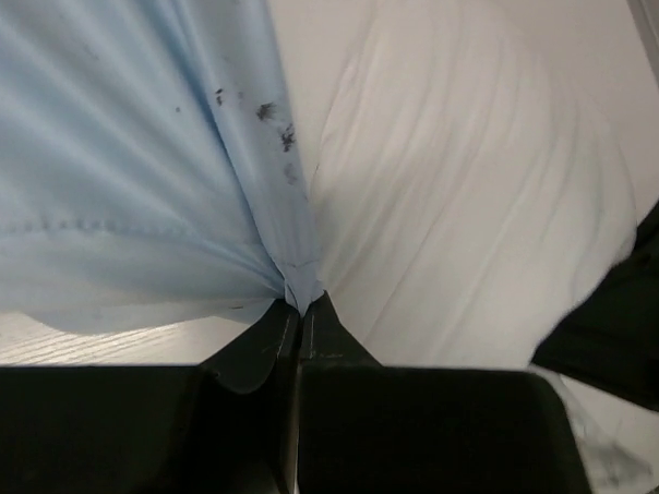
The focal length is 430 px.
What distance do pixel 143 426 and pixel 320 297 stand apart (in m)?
0.10

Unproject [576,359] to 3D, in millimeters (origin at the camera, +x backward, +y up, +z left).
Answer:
(-203, -53, -118)

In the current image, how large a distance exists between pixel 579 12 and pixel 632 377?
47.5 cm

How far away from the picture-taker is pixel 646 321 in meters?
0.18

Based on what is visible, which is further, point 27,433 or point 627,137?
point 627,137

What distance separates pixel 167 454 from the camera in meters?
0.03

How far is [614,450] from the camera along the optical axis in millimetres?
434

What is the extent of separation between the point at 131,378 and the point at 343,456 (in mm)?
17

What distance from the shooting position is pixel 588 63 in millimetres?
482

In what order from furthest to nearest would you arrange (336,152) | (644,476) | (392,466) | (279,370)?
(644,476) > (336,152) > (279,370) > (392,466)

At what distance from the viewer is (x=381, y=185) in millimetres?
298

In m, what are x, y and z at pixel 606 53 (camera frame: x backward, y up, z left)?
(-0.495, 0.225, -0.321)

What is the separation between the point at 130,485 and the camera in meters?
0.03

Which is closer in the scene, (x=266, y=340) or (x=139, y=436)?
(x=139, y=436)

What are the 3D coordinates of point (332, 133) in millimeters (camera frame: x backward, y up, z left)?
(-294, 78, -2)

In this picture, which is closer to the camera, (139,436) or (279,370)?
(139,436)

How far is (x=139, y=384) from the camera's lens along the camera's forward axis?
32mm

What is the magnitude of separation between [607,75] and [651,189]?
0.14 m

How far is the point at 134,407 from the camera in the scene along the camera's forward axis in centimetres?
3.1

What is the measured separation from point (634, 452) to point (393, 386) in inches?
21.74

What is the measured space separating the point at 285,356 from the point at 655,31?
684 millimetres

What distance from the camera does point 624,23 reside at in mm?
515

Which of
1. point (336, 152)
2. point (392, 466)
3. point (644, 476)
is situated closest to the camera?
point (392, 466)
